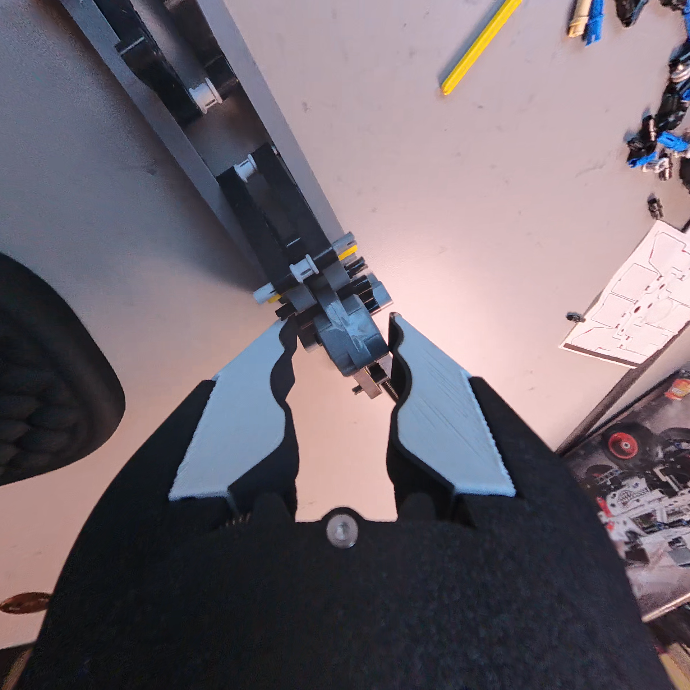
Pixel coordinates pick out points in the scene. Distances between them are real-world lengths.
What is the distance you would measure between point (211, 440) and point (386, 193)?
13.2cm

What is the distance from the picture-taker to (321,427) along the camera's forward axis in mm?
221

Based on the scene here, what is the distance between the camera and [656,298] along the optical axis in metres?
0.24

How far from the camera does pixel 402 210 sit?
149 millimetres

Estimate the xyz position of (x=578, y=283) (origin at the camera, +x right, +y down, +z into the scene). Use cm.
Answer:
(17.1, -4.5, 21.2)

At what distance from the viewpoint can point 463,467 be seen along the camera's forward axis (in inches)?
2.63

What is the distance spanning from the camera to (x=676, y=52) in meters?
0.14

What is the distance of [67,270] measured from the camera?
0.406ft

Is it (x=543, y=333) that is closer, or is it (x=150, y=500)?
(x=150, y=500)

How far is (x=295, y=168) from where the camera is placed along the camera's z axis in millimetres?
112

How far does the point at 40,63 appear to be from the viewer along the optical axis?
9.2 centimetres

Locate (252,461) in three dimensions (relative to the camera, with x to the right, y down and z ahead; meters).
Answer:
(-0.022, 0.027, 0.068)

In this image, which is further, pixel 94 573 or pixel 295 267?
pixel 295 267

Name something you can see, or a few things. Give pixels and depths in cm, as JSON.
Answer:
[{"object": "long grey-and-black beam assembly", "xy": [239, 164], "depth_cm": 10.8}]

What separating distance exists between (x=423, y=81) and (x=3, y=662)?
550 millimetres

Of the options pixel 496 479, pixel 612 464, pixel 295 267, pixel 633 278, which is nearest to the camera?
pixel 496 479

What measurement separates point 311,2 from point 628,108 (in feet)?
0.55

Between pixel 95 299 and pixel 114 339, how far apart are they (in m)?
0.02
